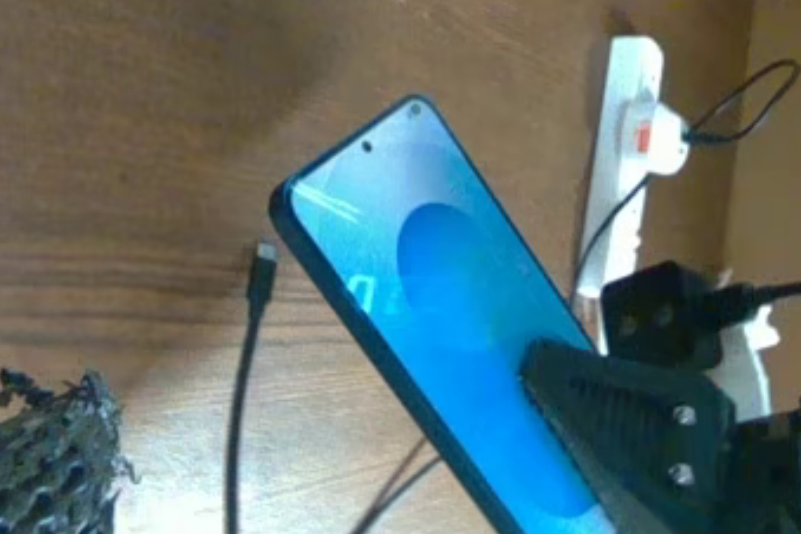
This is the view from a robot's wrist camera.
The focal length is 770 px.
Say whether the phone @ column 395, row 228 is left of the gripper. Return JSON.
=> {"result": true}
